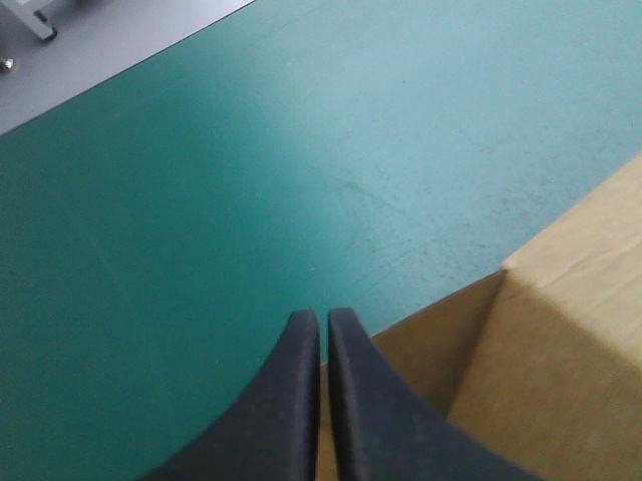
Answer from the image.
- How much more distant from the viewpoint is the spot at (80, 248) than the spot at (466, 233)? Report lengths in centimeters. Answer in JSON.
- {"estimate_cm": 8.2}
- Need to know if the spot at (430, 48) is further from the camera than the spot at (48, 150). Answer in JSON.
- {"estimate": false}
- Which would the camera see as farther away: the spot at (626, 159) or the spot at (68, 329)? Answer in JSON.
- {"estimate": "spot at (68, 329)"}
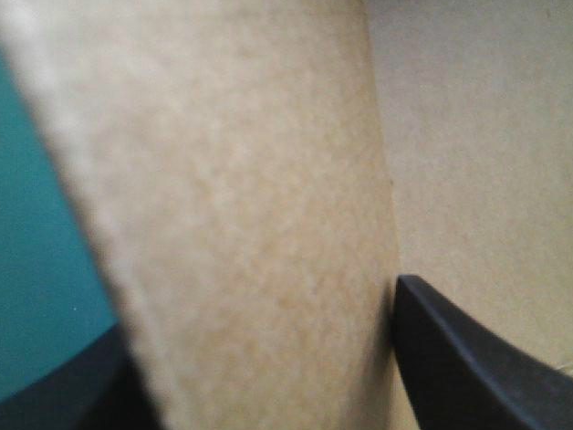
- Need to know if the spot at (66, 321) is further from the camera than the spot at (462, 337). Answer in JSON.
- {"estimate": true}
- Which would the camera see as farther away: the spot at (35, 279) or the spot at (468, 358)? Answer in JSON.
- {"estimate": "spot at (35, 279)"}
